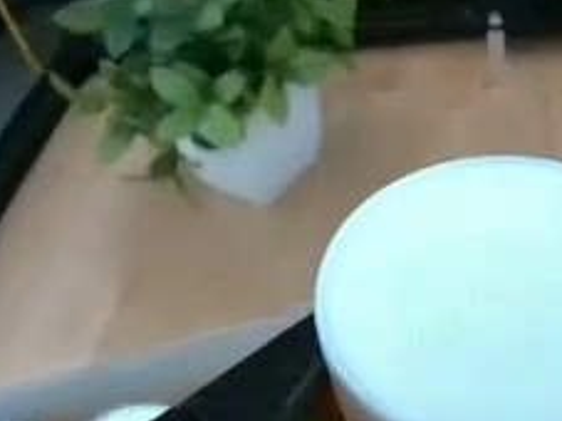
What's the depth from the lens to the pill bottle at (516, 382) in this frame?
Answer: 8.1 cm
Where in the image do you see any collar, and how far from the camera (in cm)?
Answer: collar not found
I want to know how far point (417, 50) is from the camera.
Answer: 54.7 cm
